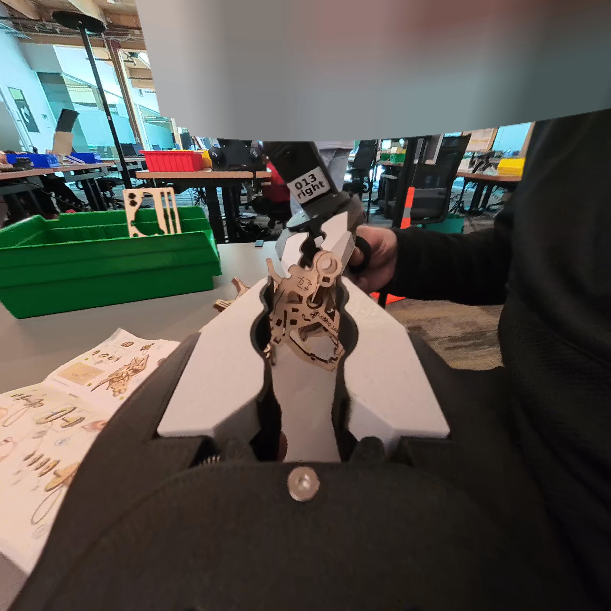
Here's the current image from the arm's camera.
The spot at pixel (56, 162): more than 64 inches from the lens or not? Return a boolean.
true
The spot at pixel (53, 241) and the cut-out wooden sheet @ (152, 211): distance (inches)? Roughly is fine. Leave out the unit.
7
what depth is the green bin @ (99, 261) at
Give it in inches. Roughly is fine. Leave out the unit.
14
I need the actual distance from the spot at pixel (4, 257) to the spot at pixel (338, 415), not the on-screen one. Give it in inches. Roughly is fine. Leave out the unit.
17
